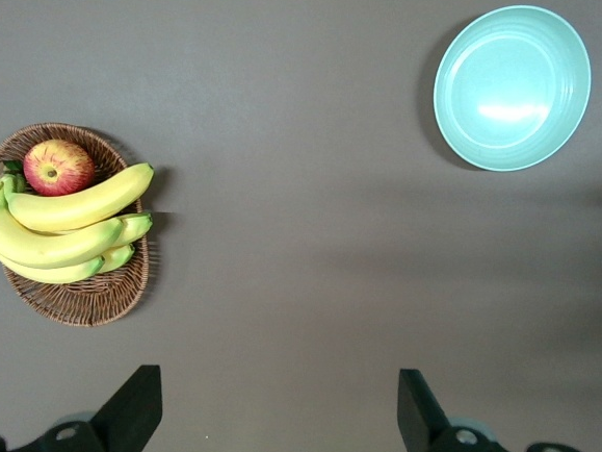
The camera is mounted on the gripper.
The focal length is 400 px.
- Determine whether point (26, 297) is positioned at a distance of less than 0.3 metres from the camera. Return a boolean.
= False
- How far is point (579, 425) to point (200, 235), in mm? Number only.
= 668
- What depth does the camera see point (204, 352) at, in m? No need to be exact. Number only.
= 0.61
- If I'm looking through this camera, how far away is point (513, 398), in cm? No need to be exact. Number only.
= 62
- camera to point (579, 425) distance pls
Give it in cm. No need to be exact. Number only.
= 63
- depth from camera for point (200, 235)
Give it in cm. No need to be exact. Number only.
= 57
